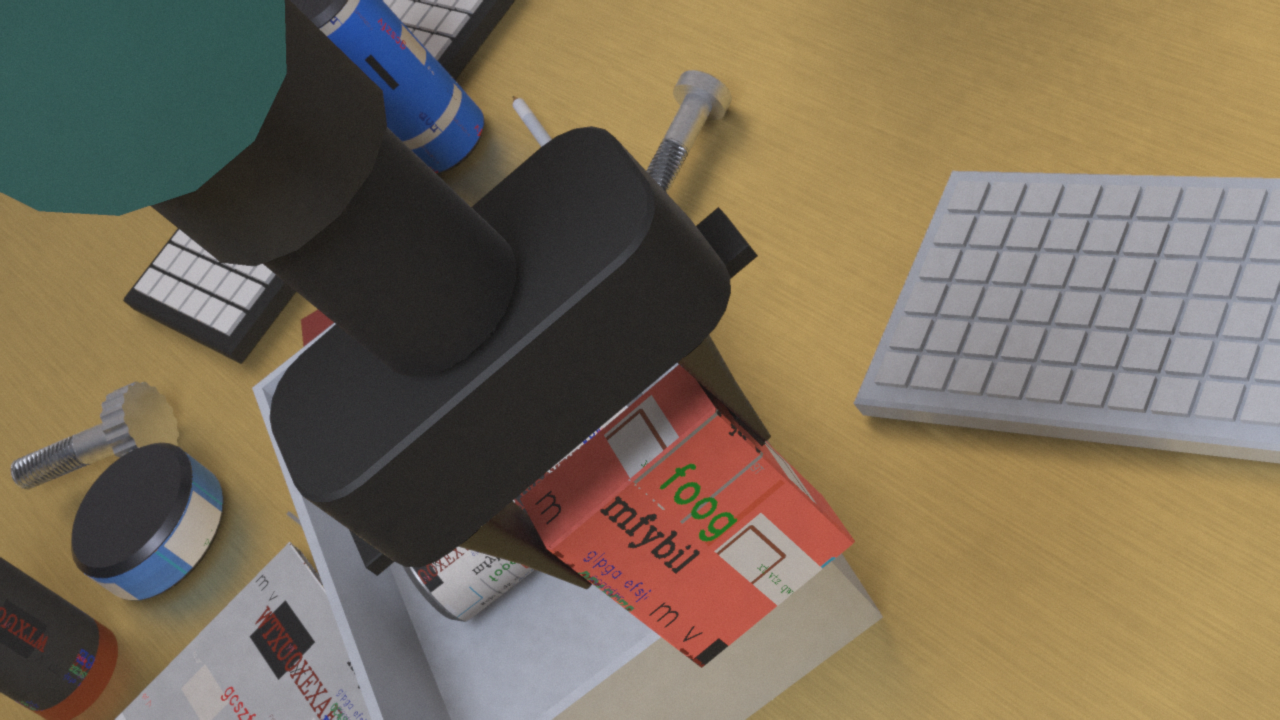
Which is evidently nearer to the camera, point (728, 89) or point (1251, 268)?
point (1251, 268)

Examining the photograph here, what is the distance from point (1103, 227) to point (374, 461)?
1.583 ft

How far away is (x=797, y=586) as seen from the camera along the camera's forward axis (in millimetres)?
607

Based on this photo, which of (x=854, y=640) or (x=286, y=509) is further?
(x=286, y=509)

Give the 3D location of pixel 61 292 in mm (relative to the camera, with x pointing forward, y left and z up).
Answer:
(1341, 381, 44)

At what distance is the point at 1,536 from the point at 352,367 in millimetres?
777

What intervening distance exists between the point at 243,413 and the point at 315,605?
0.582 feet

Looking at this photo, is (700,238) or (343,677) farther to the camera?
(343,677)

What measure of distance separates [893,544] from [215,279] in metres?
0.521

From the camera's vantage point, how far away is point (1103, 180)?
90.6 centimetres

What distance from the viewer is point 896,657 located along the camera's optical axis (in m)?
0.840

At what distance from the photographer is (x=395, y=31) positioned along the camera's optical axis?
3.709 ft

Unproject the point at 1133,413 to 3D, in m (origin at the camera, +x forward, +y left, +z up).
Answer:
(0.829, -0.201, -0.022)

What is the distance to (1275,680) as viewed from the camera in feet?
2.453

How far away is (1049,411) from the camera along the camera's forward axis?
2.792ft

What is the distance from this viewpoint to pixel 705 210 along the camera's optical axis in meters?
1.055

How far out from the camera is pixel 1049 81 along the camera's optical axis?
0.977 m
